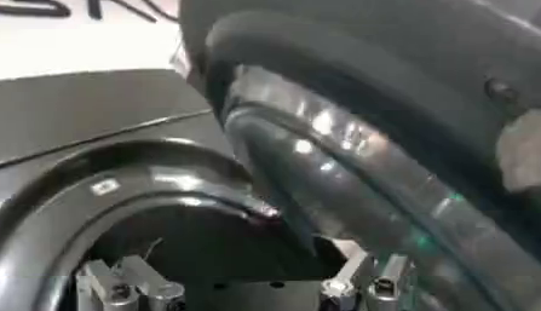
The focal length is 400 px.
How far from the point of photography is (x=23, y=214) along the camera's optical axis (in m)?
0.41

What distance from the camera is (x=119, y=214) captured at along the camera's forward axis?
49.0 cm

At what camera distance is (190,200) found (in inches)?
22.93

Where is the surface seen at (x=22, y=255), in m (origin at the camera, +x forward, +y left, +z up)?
(0.382, 0.254, -0.103)

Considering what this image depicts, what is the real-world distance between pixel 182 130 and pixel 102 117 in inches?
6.11

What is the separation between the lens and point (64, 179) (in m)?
0.48

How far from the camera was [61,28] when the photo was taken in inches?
93.86

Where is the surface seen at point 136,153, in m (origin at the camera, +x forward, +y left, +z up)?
(0.570, 0.198, 0.004)

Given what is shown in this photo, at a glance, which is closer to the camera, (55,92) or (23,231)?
(23,231)

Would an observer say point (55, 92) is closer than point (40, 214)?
No

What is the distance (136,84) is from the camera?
2.385ft

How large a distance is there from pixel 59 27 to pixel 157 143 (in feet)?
7.47

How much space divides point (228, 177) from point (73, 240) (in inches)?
10.74

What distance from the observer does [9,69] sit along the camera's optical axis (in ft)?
6.14

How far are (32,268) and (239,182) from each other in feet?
1.10

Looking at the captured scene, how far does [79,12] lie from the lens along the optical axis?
2641mm

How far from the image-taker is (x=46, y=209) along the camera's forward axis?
435mm

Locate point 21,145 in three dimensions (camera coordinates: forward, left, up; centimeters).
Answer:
(47.2, 31.6, 1.2)

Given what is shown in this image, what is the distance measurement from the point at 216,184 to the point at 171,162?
0.258 feet

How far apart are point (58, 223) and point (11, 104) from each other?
7.79 inches
